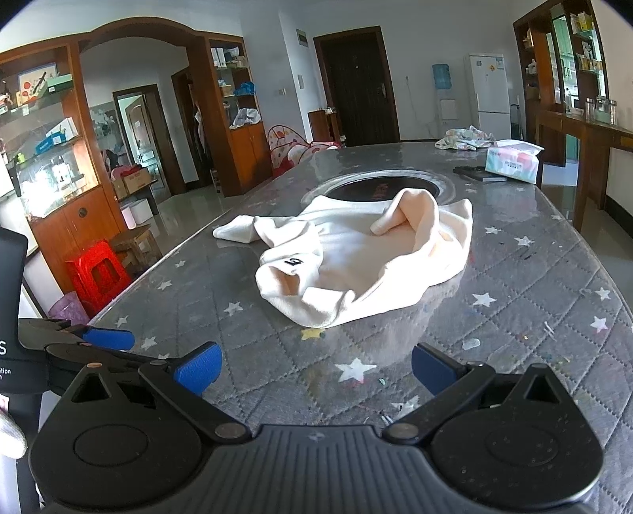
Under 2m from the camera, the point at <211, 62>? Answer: No.
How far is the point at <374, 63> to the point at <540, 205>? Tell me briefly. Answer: Best guess: 4.40m.
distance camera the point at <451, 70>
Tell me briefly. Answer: Around 3.10m.
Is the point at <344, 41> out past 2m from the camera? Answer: Yes.
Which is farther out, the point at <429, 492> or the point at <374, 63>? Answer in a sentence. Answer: It's the point at <374, 63>.
